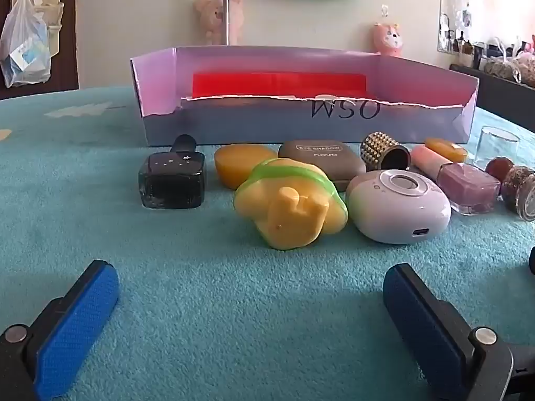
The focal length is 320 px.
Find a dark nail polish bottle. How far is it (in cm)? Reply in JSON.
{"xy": [171, 178], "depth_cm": 15.8}
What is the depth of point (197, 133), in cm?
23.8
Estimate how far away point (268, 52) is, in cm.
42.2
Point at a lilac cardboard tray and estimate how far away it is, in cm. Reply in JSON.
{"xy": [238, 117], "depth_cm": 23.1}
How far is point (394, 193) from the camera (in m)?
0.13
